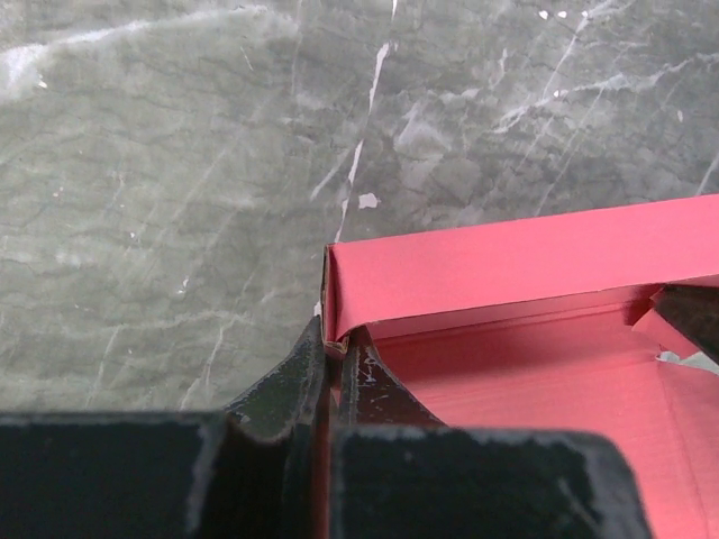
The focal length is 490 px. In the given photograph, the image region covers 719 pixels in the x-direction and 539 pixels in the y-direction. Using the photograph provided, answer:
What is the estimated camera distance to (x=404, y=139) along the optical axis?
0.637 feet

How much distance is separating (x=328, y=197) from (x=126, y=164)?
2.76 inches

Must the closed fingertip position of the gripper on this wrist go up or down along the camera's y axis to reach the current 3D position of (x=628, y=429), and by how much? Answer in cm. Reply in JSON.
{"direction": "down", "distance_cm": 4.2}

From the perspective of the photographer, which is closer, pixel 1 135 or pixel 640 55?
pixel 1 135

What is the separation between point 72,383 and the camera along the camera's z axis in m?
0.156

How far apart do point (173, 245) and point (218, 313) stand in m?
0.028

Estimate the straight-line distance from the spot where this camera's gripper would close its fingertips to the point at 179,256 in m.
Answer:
0.063

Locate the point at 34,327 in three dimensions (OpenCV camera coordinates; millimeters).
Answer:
(-103, 18, 152)

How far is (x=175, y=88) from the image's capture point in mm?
166

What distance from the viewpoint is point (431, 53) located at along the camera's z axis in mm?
198

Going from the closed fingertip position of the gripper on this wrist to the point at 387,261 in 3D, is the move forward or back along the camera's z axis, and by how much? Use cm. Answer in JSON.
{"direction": "back", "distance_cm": 3.6}

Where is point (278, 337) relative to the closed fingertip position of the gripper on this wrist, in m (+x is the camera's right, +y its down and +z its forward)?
(-0.025, 0.006, 0.028)

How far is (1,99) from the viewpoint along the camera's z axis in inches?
5.86

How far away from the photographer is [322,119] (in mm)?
183

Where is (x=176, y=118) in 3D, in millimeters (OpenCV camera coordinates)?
(-62, -52, 166)

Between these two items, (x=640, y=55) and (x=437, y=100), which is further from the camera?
(x=640, y=55)

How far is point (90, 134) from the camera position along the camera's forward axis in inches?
6.19

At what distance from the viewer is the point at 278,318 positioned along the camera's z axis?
0.178 metres

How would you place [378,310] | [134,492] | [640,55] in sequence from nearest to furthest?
[134,492], [378,310], [640,55]

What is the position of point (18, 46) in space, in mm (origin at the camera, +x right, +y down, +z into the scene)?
(-106, -69, 150)

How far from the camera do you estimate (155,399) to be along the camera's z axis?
0.164 metres

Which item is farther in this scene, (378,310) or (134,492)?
(378,310)

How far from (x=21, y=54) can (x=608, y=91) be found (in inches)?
9.38

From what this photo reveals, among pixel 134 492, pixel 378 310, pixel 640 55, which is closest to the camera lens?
pixel 134 492

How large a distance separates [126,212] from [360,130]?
8.9 cm

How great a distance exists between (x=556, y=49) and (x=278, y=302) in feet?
0.555
